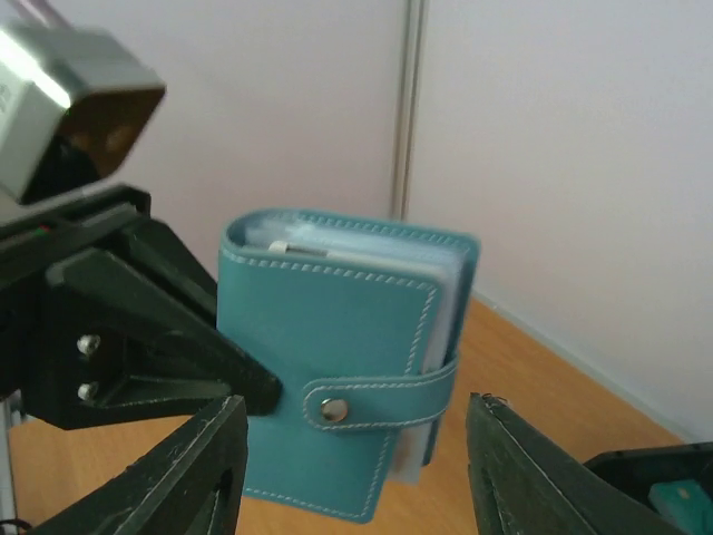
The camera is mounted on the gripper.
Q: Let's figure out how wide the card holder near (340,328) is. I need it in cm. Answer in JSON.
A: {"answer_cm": 6.9}
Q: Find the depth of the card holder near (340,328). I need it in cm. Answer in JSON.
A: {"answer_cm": 13.2}
